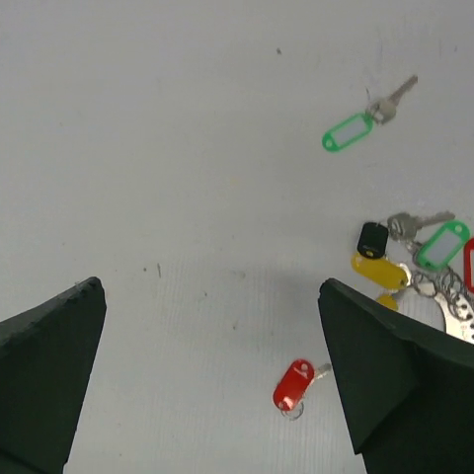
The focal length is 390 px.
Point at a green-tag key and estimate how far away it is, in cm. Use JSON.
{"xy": [348, 131], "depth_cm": 36.0}
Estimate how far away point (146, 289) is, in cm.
40.5
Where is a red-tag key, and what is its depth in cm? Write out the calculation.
Position in the image: (293, 386)
Opposite edges: (281, 411), (312, 364)
Size in the image = √((312 − 281)² + (411 − 364)²) = 56 px
Actual size ≈ 5.1 cm
Distance from the camera = focal length × actual size / size in the image = 390 × 5.1 / 56 = 35.5 cm
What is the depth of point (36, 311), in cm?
10.5
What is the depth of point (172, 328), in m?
0.39
